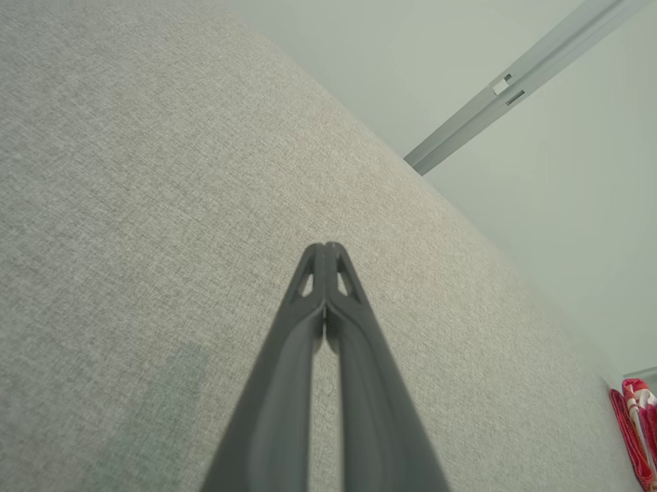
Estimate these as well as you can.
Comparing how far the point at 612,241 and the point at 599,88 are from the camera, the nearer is the point at 599,88.
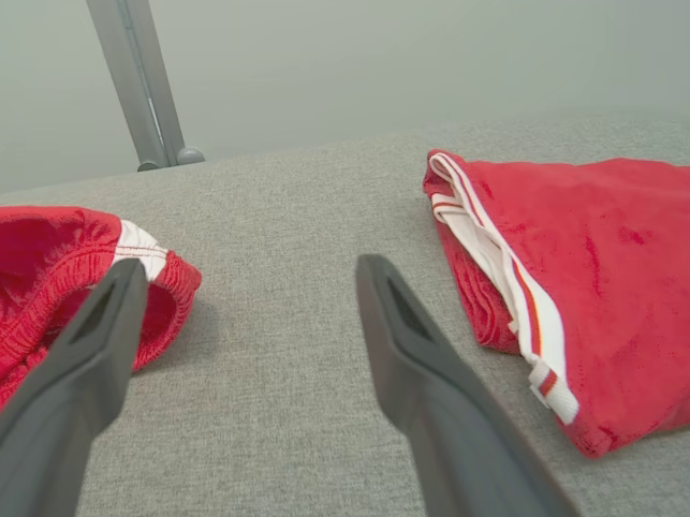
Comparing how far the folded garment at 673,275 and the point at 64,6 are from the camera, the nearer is the folded garment at 673,275.
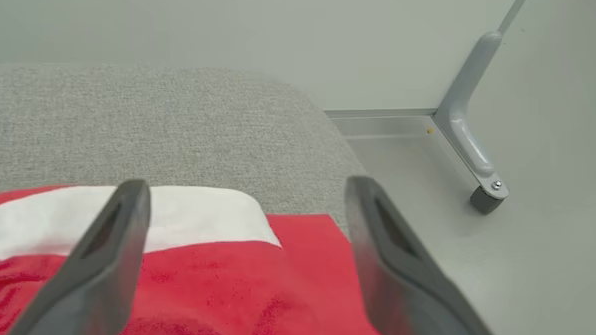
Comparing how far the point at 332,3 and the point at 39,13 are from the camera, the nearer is the point at 39,13.
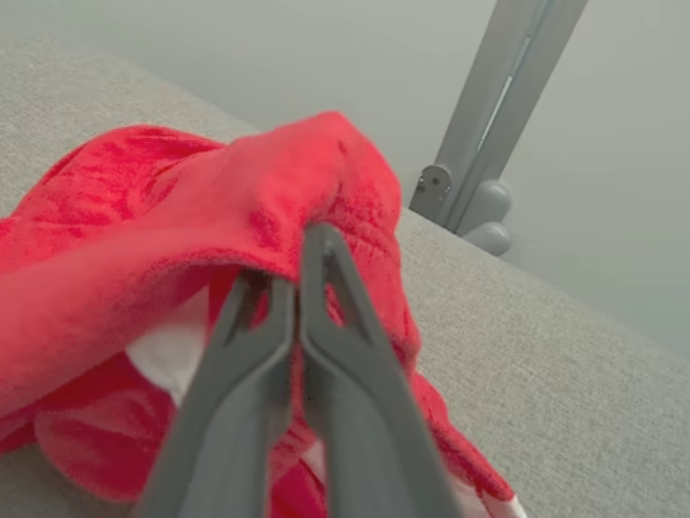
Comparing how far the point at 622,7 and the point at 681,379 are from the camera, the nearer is the point at 681,379.
